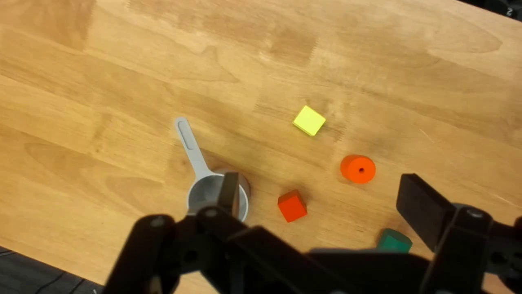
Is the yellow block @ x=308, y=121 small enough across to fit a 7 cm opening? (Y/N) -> Y
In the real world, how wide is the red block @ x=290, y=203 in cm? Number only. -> 3.5
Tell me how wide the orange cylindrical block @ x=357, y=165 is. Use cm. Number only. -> 4.5
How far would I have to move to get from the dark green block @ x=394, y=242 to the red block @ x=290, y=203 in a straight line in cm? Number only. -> 15.2
